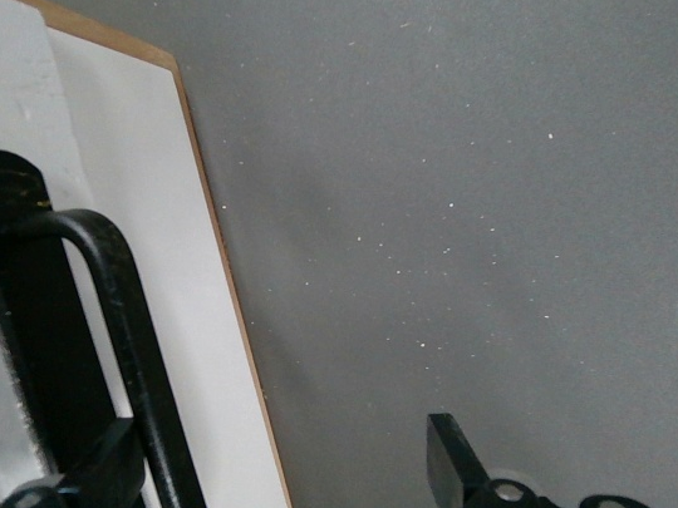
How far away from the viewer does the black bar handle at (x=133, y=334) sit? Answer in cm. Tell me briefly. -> From the lens, the black bar handle at (x=133, y=334) is about 14.0 centimetres away.
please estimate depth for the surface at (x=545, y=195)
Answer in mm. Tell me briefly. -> The surface at (x=545, y=195) appears at a camera distance of 261 millimetres.
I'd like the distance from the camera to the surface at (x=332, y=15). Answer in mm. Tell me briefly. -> The surface at (x=332, y=15) is at a depth of 265 millimetres.
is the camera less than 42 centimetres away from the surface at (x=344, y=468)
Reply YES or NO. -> YES
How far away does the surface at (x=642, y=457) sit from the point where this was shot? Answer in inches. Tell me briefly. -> The surface at (x=642, y=457) is at a depth of 10.8 inches.
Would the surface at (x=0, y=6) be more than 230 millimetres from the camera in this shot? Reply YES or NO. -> NO
